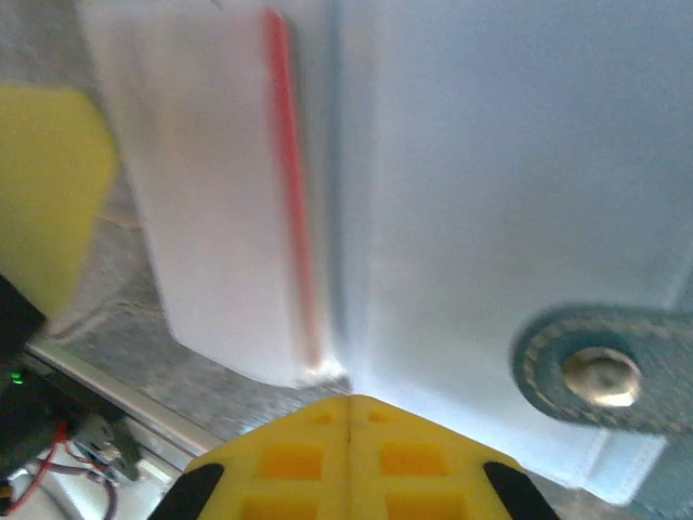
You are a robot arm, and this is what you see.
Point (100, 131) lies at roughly 9 centimeters from the camera.
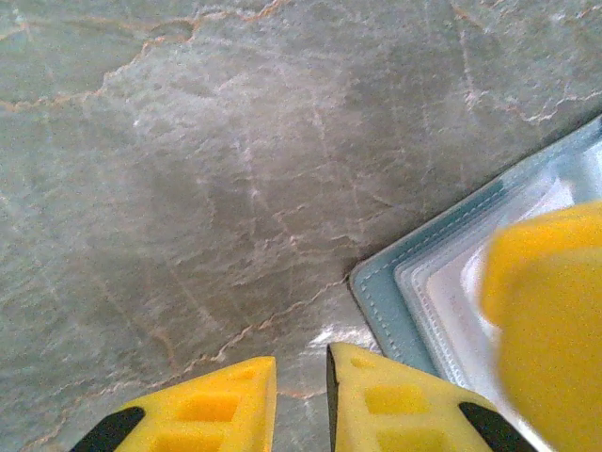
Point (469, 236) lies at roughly 12 centimeters from the camera.
